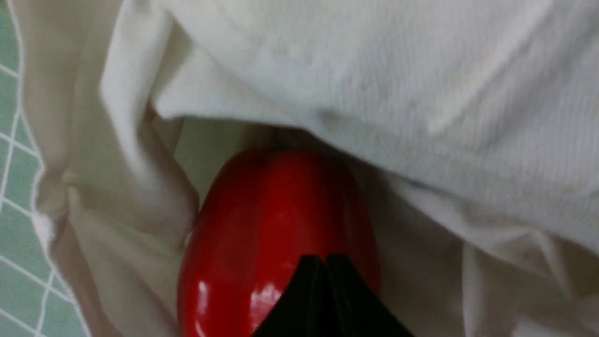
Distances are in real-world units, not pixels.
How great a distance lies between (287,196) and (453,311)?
0.107 meters

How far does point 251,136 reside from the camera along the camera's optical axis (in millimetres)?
202

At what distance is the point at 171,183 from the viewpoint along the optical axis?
17.2cm

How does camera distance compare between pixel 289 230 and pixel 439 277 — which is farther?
pixel 439 277

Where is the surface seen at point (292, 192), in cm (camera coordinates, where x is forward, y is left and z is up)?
(14.5, 0.6, -0.5)

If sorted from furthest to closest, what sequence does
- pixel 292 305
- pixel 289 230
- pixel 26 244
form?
pixel 26 244
pixel 289 230
pixel 292 305

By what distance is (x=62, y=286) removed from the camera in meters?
0.291

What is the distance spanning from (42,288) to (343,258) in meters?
0.274

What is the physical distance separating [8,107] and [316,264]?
10.00 inches

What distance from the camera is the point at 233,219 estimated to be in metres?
0.152

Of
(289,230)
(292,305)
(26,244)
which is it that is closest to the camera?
(292,305)

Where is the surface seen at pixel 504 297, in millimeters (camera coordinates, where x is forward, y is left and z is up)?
(181, -83, -52)

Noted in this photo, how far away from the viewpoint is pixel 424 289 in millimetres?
198

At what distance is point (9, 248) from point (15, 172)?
0.058 m

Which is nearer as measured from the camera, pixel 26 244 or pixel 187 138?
pixel 187 138

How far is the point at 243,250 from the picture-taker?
146 millimetres

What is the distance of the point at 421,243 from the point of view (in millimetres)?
196

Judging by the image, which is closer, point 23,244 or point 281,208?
point 281,208

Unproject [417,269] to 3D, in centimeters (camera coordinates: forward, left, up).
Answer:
(19.7, -5.1, -4.3)

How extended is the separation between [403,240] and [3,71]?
0.256 meters

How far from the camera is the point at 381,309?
85 mm

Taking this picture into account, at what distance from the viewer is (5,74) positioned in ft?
0.849
